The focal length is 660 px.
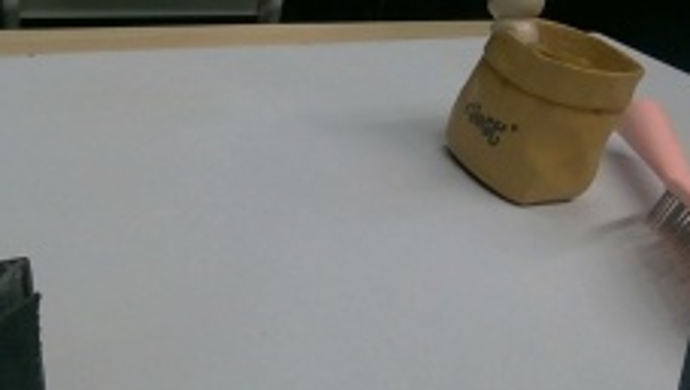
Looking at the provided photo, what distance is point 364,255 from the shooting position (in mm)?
281

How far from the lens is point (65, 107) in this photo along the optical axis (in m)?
0.33

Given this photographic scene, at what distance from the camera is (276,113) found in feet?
1.26

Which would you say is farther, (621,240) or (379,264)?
(621,240)

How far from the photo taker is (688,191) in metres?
0.32

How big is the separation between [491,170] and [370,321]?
139 mm

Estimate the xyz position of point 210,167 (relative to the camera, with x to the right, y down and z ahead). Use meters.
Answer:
(-0.065, -0.013, 0.313)

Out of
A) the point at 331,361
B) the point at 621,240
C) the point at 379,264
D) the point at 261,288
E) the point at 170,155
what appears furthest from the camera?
the point at 621,240

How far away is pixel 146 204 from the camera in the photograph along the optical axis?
0.905 feet

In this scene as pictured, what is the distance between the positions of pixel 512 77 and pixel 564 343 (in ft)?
0.45

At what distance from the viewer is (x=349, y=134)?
381 mm

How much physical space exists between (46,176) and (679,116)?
488 millimetres

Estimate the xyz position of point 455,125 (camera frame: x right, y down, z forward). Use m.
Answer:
(0.060, -0.038, 0.372)

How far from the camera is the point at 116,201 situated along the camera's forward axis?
0.893ft

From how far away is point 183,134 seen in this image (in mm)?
336

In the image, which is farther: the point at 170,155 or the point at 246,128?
the point at 246,128

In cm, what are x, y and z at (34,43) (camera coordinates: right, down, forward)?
(-19.1, -9.3, 39.5)

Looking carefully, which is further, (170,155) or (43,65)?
(43,65)

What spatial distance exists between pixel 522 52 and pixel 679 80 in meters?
0.40

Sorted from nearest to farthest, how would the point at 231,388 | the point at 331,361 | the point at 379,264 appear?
the point at 231,388
the point at 331,361
the point at 379,264

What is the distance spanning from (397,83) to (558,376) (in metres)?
0.28

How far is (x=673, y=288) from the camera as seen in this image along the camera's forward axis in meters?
0.32

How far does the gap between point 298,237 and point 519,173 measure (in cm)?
12.7
